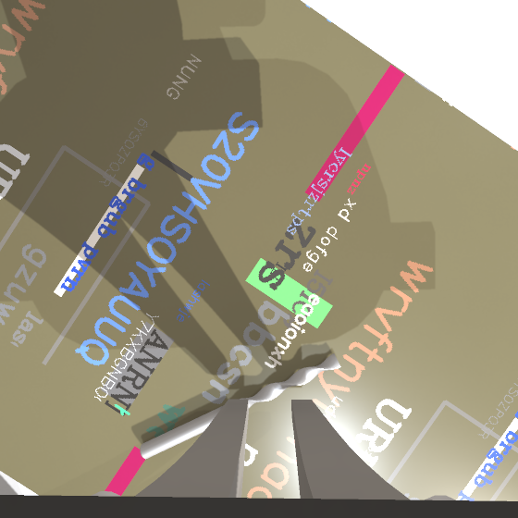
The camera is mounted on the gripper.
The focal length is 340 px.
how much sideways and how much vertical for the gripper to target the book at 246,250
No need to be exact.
That's 1 cm left and 4 cm up.
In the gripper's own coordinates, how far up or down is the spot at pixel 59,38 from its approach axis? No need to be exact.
Jog 11 cm up.
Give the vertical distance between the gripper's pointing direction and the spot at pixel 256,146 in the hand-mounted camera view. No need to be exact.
About 7 cm up.
